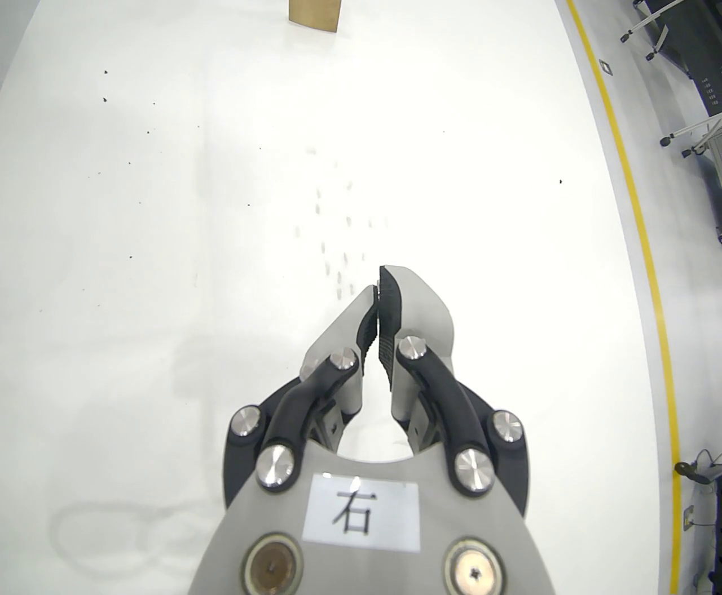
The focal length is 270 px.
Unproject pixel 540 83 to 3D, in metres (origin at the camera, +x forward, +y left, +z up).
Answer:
(0.306, -0.209, 0.237)

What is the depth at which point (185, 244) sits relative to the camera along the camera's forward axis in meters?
0.176

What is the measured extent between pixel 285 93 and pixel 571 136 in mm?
315

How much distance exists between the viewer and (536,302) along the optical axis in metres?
0.242

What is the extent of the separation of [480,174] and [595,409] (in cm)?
24.5

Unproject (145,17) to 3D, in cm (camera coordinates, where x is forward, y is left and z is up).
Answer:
(20.3, 18.8, 22.8)

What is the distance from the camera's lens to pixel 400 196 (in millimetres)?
225

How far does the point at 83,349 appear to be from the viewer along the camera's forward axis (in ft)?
0.492

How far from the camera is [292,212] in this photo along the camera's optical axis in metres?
0.198

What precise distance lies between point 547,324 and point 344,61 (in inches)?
11.93

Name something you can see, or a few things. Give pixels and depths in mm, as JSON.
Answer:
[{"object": "white tabletop", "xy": [168, 253], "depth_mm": 172}]

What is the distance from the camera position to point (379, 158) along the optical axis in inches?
8.93

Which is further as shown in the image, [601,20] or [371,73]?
[601,20]

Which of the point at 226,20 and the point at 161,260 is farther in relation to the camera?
the point at 226,20

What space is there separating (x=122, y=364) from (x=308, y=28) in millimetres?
312

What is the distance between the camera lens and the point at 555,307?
0.810 ft

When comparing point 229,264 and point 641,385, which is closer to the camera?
point 229,264

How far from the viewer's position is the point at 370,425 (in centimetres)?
18.4
